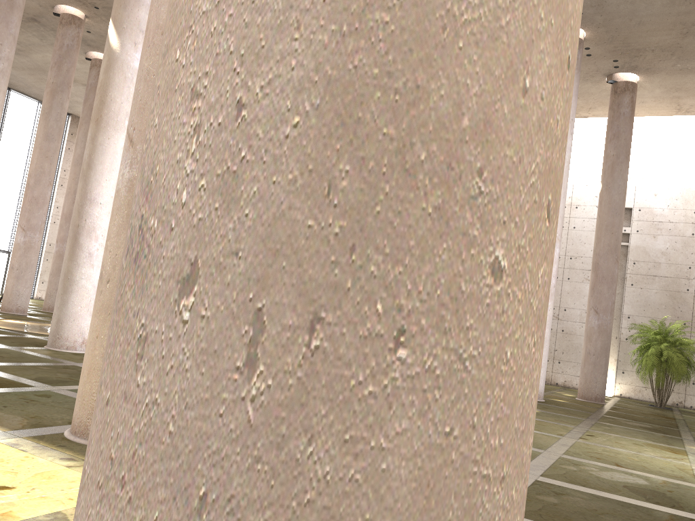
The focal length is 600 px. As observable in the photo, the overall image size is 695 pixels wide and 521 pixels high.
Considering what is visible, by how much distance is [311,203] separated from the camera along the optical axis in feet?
2.63

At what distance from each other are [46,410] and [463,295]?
261 inches

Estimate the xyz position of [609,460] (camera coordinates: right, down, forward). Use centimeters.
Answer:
(365, 279, 839)

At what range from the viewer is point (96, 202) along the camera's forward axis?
11955mm

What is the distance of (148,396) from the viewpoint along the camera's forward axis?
847mm

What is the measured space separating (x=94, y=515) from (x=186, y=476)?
21 centimetres

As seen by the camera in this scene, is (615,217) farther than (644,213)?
No

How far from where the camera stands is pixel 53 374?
8.78m

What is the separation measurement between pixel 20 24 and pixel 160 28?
618 inches

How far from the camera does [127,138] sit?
5708 millimetres

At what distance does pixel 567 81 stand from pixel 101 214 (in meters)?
12.2

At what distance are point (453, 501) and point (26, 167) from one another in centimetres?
3581

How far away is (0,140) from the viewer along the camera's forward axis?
30.4 metres

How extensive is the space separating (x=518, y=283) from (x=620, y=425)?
1403 cm

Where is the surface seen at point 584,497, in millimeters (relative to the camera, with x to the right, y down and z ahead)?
(2376, 2376, 6029)

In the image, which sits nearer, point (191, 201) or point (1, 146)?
point (191, 201)

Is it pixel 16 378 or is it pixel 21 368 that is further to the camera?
pixel 21 368

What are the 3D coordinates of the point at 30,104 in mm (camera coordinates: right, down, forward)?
(-16603, -8204, 31562)

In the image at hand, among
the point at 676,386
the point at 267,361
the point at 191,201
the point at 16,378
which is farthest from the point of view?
the point at 676,386

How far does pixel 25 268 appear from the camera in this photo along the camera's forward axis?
64.8ft

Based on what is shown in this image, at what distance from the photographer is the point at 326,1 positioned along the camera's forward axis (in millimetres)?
833

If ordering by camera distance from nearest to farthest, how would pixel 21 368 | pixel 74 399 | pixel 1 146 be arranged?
1. pixel 74 399
2. pixel 21 368
3. pixel 1 146

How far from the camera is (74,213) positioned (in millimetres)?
12007
